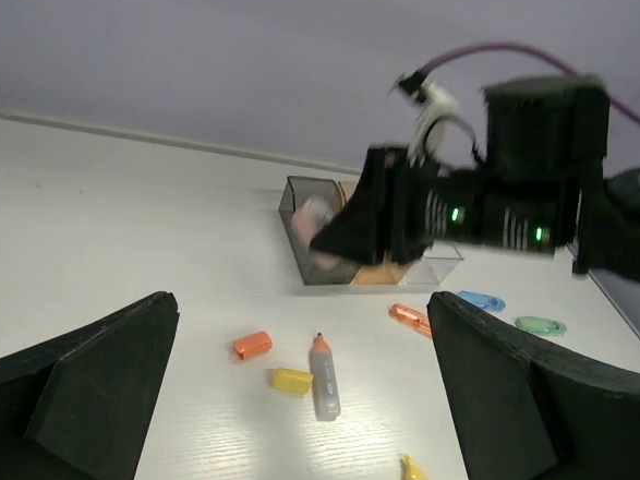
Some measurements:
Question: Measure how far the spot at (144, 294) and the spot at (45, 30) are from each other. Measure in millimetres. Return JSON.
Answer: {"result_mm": 394}

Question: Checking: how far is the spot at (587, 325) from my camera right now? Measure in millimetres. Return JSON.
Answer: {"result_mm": 728}

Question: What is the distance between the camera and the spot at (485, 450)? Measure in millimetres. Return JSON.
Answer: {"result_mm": 101}

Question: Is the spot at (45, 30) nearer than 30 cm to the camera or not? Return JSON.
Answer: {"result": false}

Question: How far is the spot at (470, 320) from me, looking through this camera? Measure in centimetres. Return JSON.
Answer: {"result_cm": 11.2}

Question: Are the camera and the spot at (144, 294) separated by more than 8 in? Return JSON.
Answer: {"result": true}

